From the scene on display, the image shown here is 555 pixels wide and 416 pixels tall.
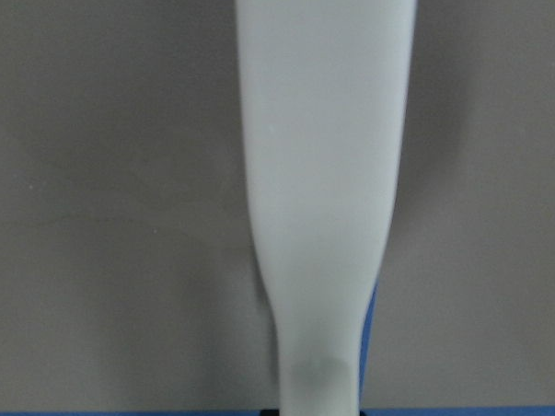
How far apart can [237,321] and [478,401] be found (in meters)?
0.140

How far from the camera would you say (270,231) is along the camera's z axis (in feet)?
0.497

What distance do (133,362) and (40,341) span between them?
45 mm

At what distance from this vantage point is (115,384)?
0.715 ft

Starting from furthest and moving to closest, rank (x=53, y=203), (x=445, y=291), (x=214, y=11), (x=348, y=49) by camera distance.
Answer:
1. (x=445, y=291)
2. (x=53, y=203)
3. (x=214, y=11)
4. (x=348, y=49)

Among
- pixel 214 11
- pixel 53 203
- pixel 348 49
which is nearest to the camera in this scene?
pixel 348 49

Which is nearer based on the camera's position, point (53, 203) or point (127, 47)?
point (127, 47)

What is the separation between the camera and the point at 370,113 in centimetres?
14.1

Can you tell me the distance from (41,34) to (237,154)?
0.272ft

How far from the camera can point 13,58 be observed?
0.157 m

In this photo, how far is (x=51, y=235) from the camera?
18.5 centimetres

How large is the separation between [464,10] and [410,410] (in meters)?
0.198

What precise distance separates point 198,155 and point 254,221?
0.039 m

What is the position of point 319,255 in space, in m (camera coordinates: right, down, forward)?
(0.015, 0.017, 0.149)

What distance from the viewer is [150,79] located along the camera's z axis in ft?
0.530

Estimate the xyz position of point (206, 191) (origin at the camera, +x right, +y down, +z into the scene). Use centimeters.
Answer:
(-3.0, -0.7, 18.0)

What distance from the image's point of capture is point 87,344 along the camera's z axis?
20.8 cm

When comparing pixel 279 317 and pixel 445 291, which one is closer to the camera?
pixel 279 317

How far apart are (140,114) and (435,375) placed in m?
0.193

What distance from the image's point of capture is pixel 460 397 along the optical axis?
0.230m

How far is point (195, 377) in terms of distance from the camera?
0.218 m

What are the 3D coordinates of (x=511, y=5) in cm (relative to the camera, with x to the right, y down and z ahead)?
(8.6, -7.5, 15.6)

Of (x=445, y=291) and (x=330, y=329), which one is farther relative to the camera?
(x=445, y=291)
